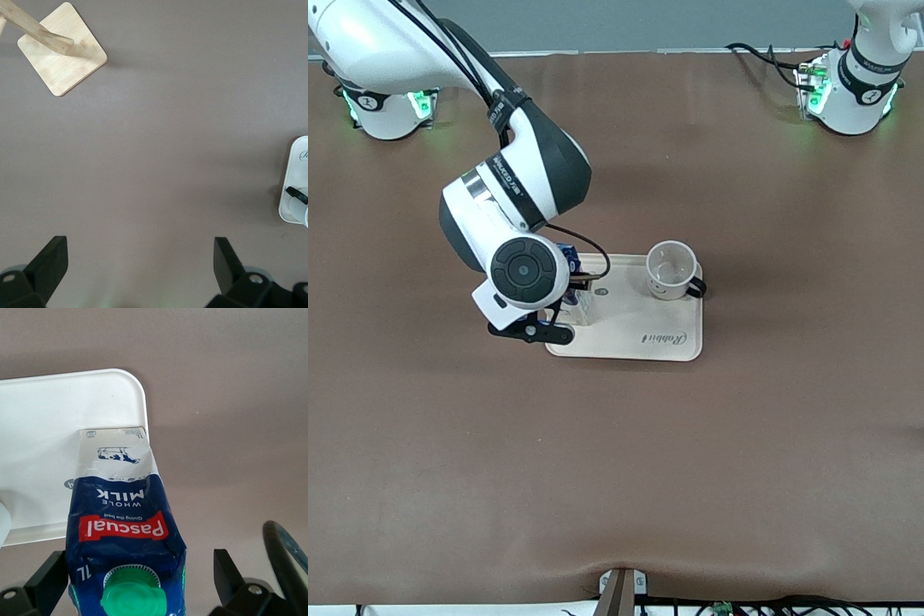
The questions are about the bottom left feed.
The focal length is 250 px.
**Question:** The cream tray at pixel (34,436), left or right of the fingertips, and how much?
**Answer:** Left: 5.2 inches.

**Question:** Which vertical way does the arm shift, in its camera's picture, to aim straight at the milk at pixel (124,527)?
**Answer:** Up.

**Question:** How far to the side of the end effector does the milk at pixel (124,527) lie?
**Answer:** Left: 0.4 inches.

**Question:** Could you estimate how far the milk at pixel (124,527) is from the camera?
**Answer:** ~5.9 inches.

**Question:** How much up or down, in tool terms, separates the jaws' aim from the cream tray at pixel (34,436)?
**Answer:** Up: 3.0 inches.

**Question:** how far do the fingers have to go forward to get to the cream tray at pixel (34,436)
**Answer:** ~5.5 inches.

